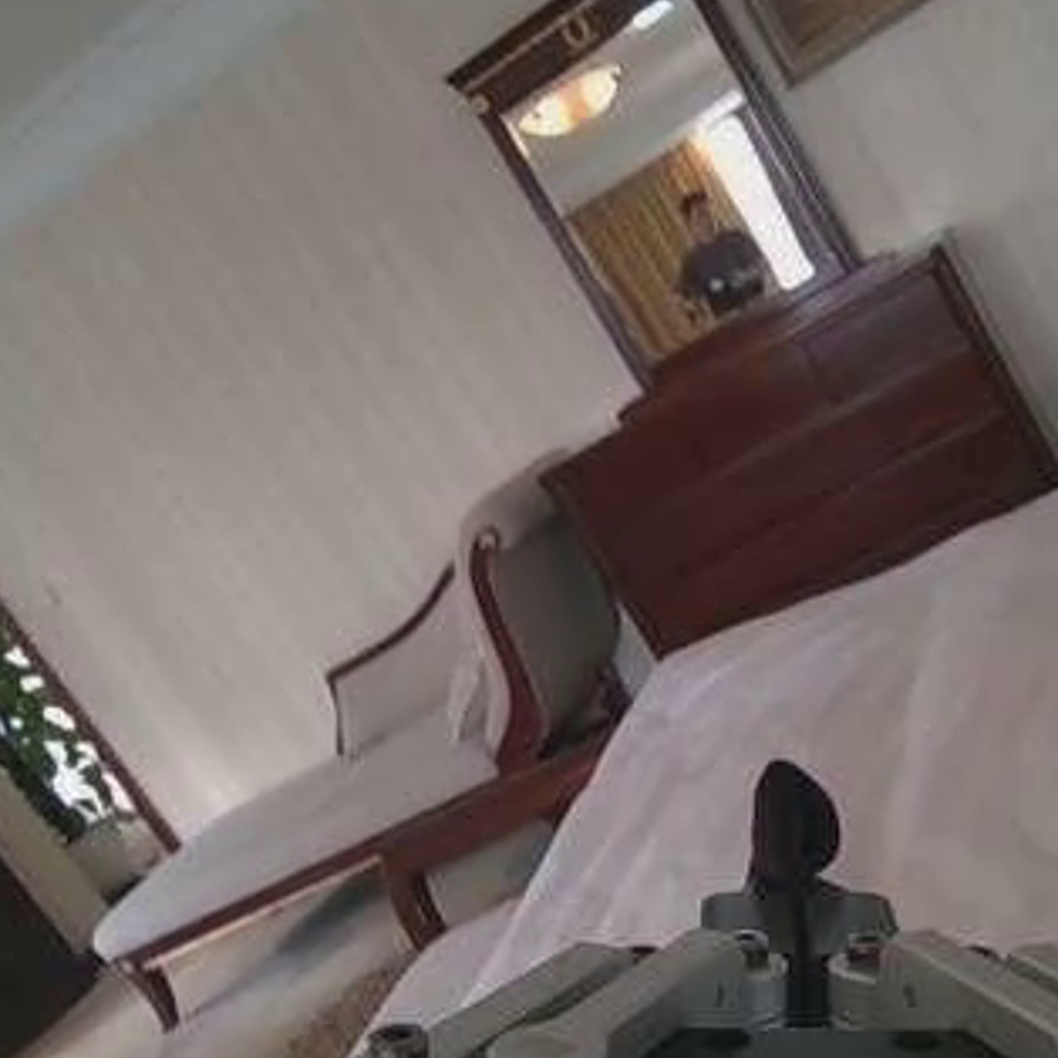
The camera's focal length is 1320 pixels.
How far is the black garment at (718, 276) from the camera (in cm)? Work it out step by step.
Actual size ≈ 23.9 cm
Endpoints: (680, 295), (759, 256)
Size in the image = √((759 − 680)² + (295 − 256)²) = 88 px
Distance = focal length × actual size / size in the image = 1320 × 23.9 / 88 = 358.5 cm
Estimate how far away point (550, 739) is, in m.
3.42
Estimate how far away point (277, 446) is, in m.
4.03
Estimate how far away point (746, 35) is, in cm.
337.9
